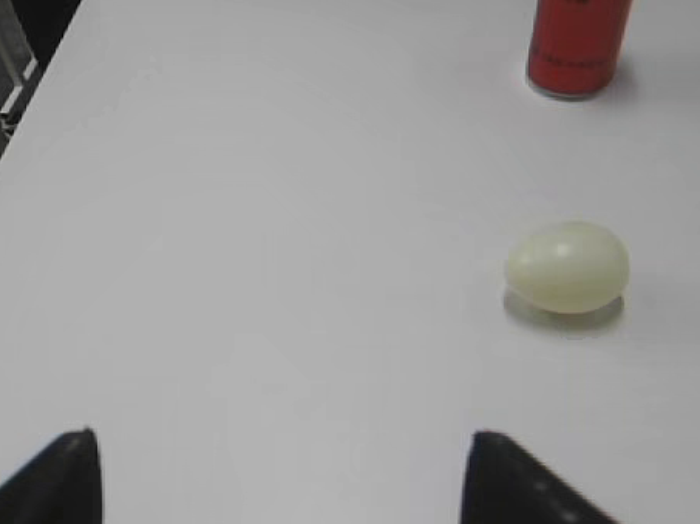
> How far does the arm still need to advance before the fingertips are even with the can seen at column 584, row 13? Report lengths in cm. Number only.
37.1
> What would it take, sideways and vertically, for the arm to point at the can seen at column 584, row 13? Report lengths in cm.
right 18.3 and up 6.0
